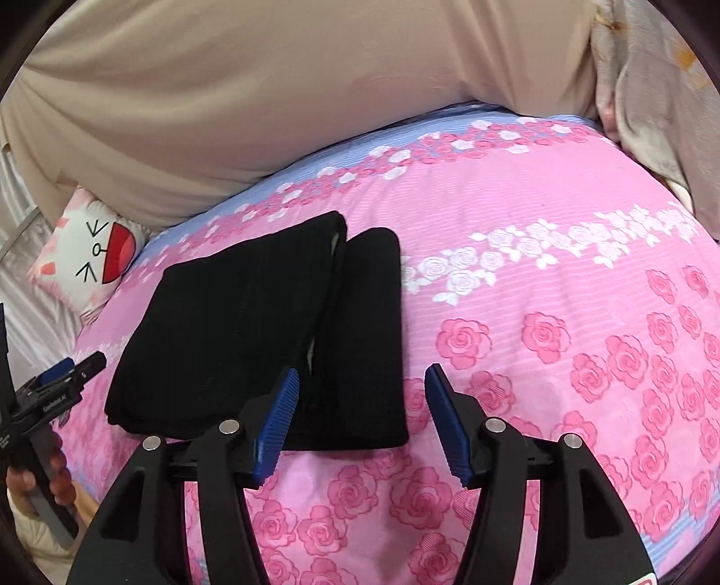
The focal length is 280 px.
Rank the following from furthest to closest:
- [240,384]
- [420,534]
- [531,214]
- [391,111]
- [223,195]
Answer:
1. [223,195]
2. [391,111]
3. [531,214]
4. [240,384]
5. [420,534]

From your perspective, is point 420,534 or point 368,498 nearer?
point 420,534

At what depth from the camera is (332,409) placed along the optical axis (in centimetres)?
15.5

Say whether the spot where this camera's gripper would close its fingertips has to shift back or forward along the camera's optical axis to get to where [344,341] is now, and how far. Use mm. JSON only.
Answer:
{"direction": "forward", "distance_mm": 45}

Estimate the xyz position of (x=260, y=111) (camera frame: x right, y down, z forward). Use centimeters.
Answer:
(-17.6, -33.2, 37.7)

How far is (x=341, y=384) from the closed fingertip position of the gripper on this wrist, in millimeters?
35

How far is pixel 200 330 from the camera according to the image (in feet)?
0.675

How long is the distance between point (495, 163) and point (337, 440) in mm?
371

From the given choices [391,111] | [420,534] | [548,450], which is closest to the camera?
[548,450]

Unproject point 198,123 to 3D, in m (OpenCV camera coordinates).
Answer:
(-0.303, -0.331, 0.370)

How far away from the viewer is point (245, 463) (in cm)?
6.3

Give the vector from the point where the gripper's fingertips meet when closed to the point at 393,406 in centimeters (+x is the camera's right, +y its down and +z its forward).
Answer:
(1.7, 2.3, 2.1)

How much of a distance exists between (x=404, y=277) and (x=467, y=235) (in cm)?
7.4

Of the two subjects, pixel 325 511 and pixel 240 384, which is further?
pixel 240 384

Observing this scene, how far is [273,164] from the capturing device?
52.2 centimetres

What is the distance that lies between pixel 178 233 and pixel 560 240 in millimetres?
803

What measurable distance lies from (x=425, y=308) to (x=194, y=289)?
0.224m

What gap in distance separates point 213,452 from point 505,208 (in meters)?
0.299

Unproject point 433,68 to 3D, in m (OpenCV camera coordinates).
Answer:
(0.122, -0.398, 0.334)

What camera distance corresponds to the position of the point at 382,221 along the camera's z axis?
29.9cm

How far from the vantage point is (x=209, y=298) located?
22.7 centimetres

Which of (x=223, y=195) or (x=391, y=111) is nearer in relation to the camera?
(x=391, y=111)

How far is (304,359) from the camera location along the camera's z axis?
157mm

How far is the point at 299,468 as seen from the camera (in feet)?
0.496

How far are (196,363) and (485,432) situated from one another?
201 millimetres

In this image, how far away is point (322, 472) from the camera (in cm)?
14.6

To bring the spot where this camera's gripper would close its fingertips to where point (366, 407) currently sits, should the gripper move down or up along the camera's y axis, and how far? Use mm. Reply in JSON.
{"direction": "down", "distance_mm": 24}
